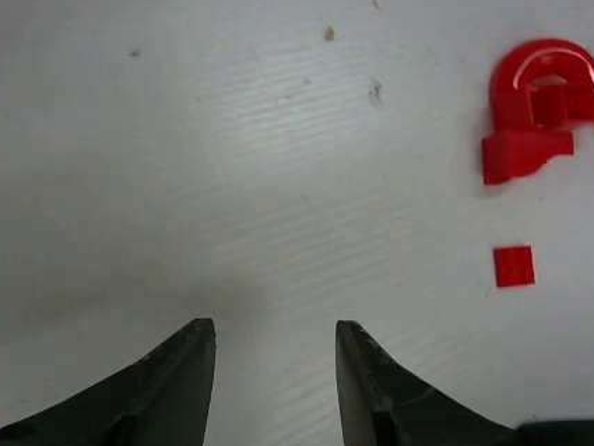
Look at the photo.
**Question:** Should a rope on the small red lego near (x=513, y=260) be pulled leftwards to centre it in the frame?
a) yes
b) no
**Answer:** a

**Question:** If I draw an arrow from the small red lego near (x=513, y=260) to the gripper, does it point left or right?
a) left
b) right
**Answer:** a

